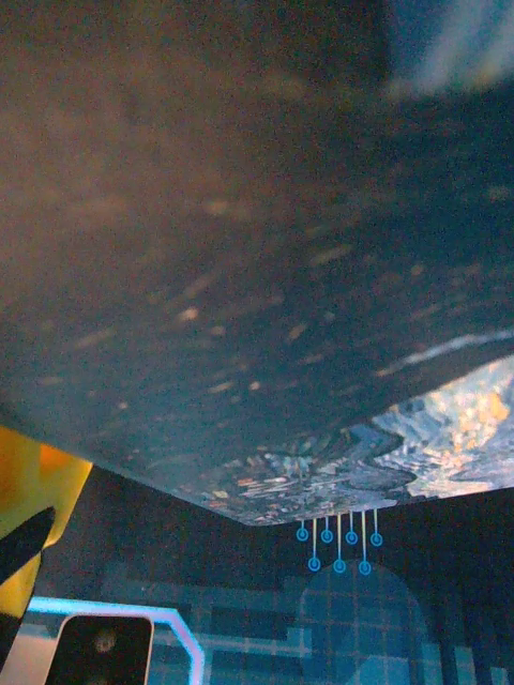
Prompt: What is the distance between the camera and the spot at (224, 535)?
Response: Around 24.7 in.

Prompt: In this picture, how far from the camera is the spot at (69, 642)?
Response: Around 7.2 in.

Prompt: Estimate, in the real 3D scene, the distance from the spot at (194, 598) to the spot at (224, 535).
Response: Around 3.6 in.

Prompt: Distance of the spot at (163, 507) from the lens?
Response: Around 25.5 in.

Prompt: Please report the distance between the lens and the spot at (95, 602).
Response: Around 23.4 in.

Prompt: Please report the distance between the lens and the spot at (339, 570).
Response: Around 23.7 in.

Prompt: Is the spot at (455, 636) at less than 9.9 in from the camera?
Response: No.

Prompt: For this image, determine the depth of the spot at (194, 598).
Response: Around 23.3 in.

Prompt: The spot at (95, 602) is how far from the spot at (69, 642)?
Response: Around 19.7 in.

